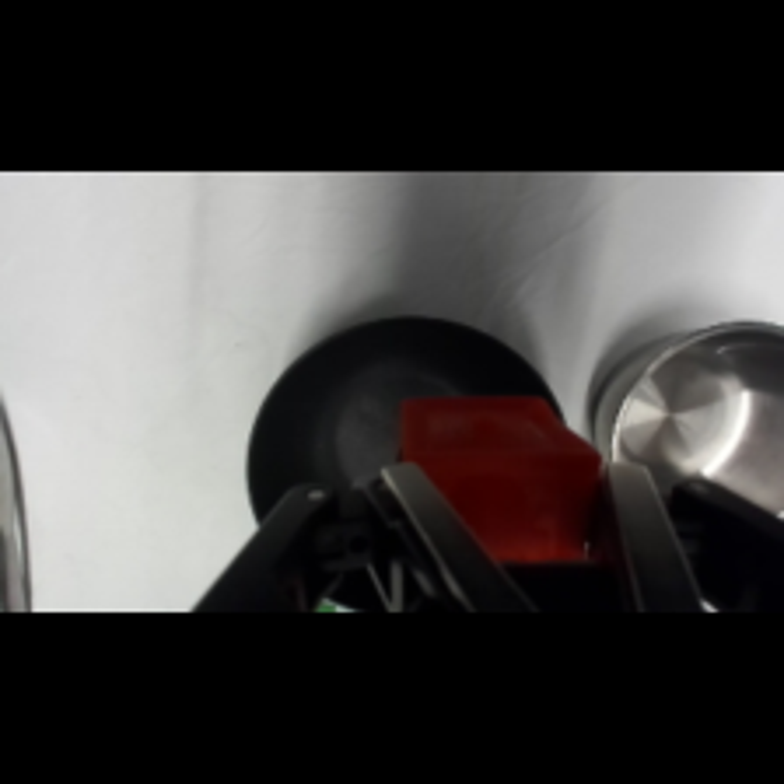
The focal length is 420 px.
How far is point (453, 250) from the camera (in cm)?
26.4
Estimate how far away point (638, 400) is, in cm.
28.3
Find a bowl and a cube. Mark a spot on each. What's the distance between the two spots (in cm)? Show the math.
Bowl: pixel (334, 411), depth ≈ 28.0 cm
Cube: pixel (498, 477), depth ≈ 11.9 cm
Offset in the image plane ≈ 7.0 cm
Depth offset = 28.0 - 11.9 = 16.1 cm
Distance = √(offset in the image plane² + depth offset²) = √(7.0² + 16.1²) = 17.6 cm
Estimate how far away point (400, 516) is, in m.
0.096
